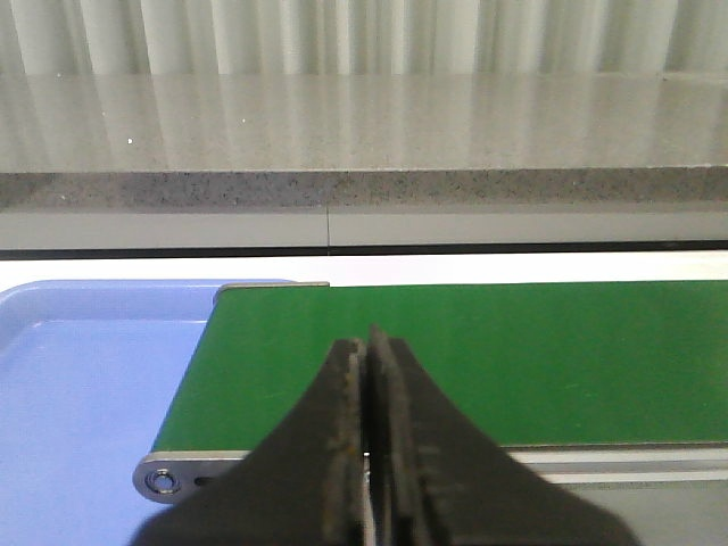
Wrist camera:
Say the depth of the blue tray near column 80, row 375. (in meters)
0.409 meters
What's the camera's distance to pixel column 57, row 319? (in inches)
18.6 inches
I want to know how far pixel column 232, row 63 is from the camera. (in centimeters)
100.3 centimeters
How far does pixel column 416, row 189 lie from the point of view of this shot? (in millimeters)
552 millimeters
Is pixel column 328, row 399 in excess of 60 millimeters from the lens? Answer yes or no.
yes
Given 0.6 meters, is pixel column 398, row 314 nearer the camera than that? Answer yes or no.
yes
